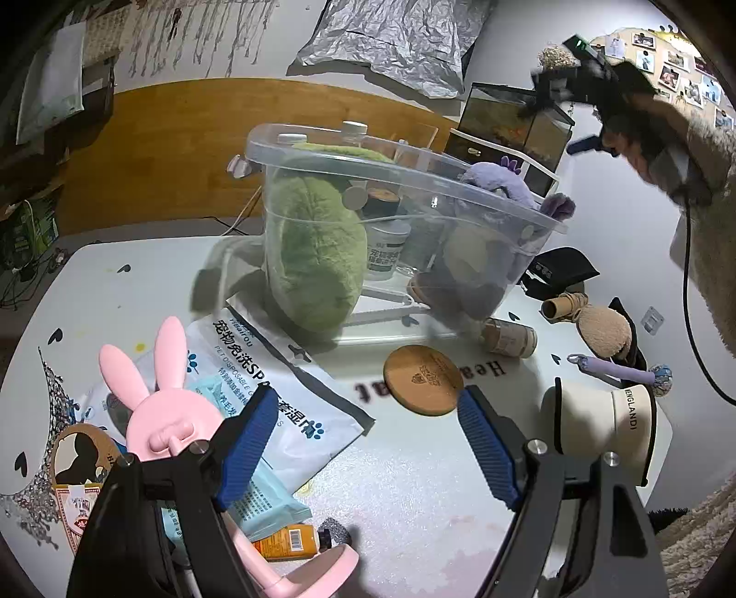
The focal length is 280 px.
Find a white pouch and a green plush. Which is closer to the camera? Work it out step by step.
White pouch: at (236, 345), depth ~ 25.3 cm
Green plush: at (315, 239), depth ~ 22.4 cm
Compare the depths: 22.4 < 25.3
Closer: green plush
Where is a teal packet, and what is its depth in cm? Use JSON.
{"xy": [267, 507], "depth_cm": 14.3}
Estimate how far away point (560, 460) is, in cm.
6.1
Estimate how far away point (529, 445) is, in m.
0.07
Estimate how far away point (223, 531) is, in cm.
4.5
